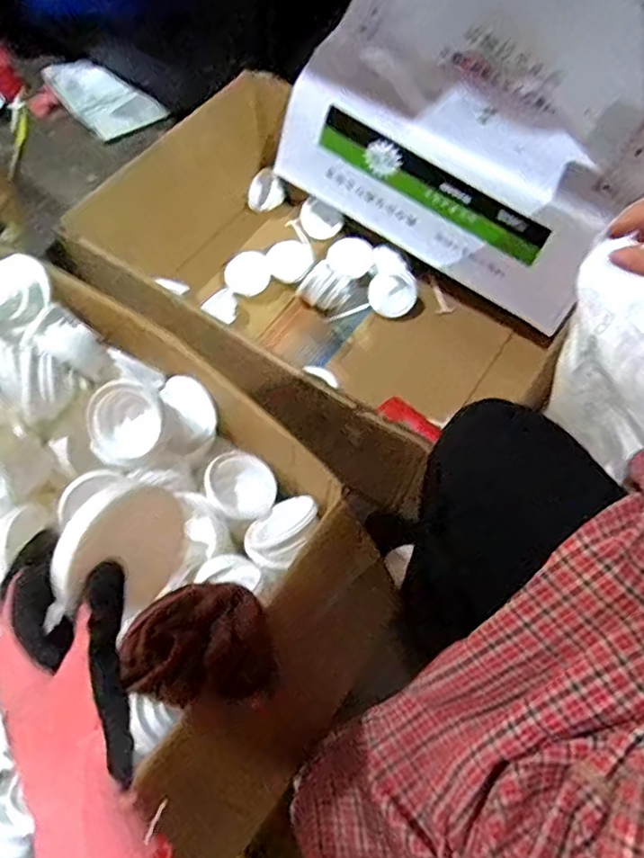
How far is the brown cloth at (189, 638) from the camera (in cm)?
51.3
